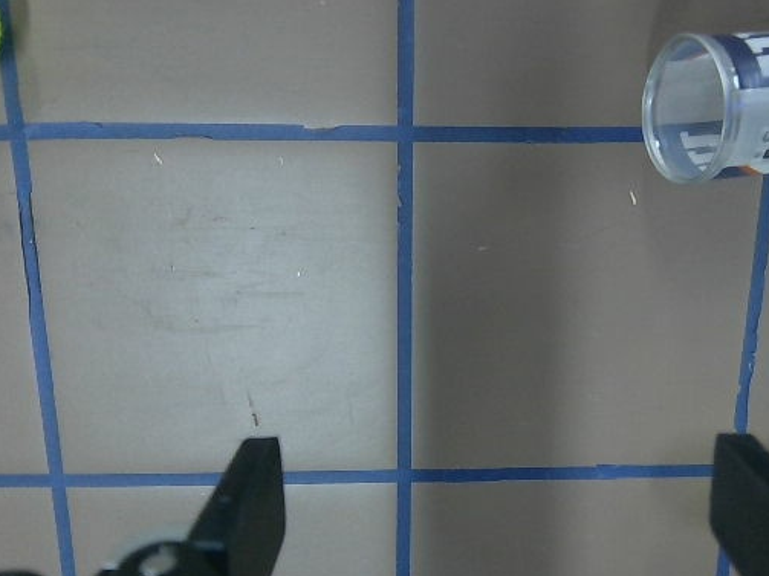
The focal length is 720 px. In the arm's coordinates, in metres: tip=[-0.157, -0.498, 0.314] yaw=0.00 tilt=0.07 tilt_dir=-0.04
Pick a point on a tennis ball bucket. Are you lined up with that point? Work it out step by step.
Tennis ball bucket: pixel (736, 103)
Spot straight below the gripper: (439, 234)
Offset right in the picture ≈ 0.138 m
Offset up in the picture ≈ 0.078 m
Picture right, in the arm's axes = (cos(yaw), sin(yaw)) = (cos(0.00), sin(0.00)) = (1.000, 0.000)
Picture up, in the arm's axes = (-sin(yaw), cos(yaw)) = (0.000, 1.000)
Move = offset right × picture right + offset up × picture up = 0.138 × (1.000, 0.000) + 0.078 × (0.000, 1.000) = (0.138, 0.078) m
Target = tip + move = (-0.157, -0.498) + (0.138, 0.078) = (-0.019, -0.420) m
Length of the move = √(0.138² + 0.078²) = 0.159 m
Lined up (within 0.02 m)? 0.159 ≥ 0.02, so no
